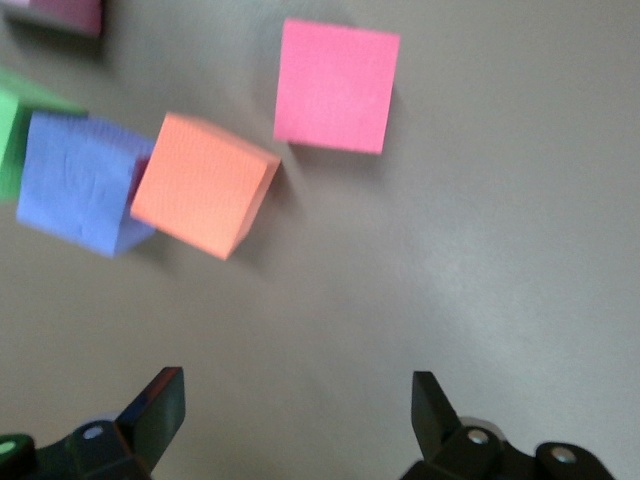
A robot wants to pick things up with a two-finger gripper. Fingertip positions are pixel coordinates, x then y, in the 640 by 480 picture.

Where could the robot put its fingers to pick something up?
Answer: [[266, 86], [401, 104]]

